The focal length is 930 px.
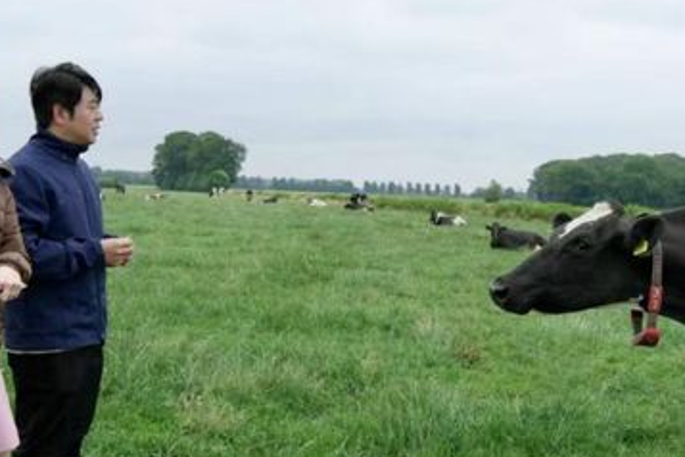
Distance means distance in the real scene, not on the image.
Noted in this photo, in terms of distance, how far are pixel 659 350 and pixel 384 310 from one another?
319 centimetres

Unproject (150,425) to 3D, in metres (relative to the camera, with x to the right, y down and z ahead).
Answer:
(-1.29, 1.33, 6.31)

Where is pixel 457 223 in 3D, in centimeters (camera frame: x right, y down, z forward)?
(431, -17, 3471)

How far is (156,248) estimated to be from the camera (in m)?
17.4

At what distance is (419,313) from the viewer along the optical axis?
11.3 metres

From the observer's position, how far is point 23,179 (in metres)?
4.07

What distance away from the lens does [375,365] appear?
807 cm

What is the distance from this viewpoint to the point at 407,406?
6592 mm

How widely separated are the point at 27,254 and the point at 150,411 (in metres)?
2.88

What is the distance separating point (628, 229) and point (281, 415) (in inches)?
112

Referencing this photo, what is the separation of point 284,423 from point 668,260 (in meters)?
2.80

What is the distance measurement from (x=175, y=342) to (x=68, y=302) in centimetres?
433

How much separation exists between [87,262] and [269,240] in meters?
16.6

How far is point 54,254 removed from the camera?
398 cm

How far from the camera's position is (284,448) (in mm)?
5949

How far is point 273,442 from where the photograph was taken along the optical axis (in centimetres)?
606

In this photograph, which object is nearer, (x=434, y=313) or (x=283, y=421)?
(x=283, y=421)

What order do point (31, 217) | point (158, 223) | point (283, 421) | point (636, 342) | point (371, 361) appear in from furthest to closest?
point (158, 223) → point (371, 361) → point (283, 421) → point (636, 342) → point (31, 217)

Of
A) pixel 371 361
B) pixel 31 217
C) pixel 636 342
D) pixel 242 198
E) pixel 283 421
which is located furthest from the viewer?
pixel 242 198

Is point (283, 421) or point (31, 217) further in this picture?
point (283, 421)

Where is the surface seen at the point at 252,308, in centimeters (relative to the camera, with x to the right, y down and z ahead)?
(-105, 93, 1085)

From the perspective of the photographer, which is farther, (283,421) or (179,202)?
(179,202)

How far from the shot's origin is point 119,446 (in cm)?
585
